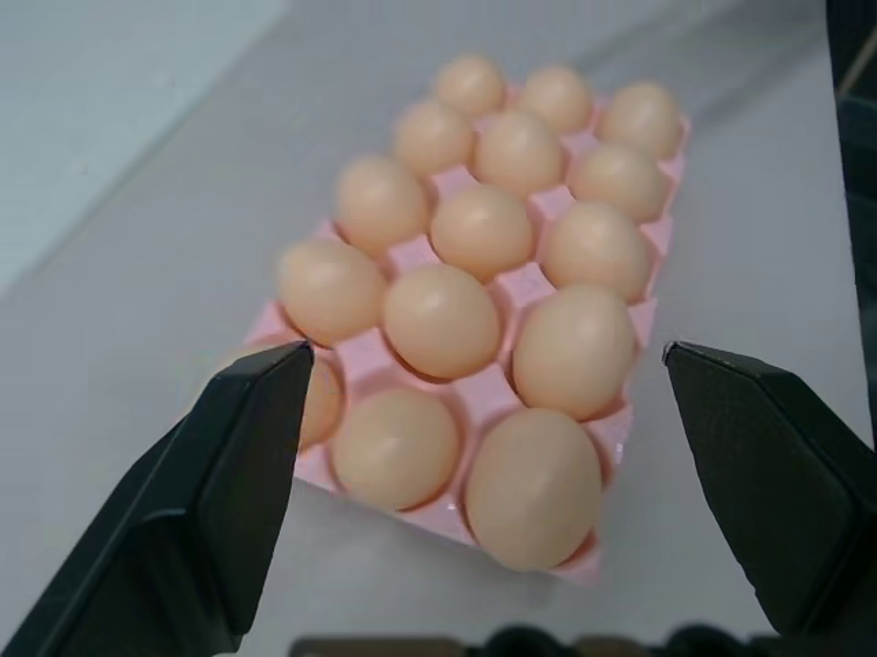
The breadth of the corner egg is about 0.038 m.
